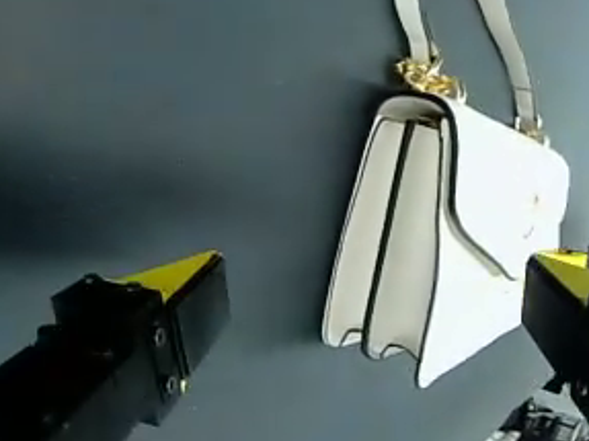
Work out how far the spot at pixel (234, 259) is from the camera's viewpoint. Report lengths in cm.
18.4 cm.

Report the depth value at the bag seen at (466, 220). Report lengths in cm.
19.0 cm.

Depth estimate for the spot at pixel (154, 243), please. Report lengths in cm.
16.0 cm.

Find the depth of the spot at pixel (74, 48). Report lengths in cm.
12.1 cm.

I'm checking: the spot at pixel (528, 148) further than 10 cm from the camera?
Yes.

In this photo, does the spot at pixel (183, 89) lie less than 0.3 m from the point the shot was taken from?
Yes.

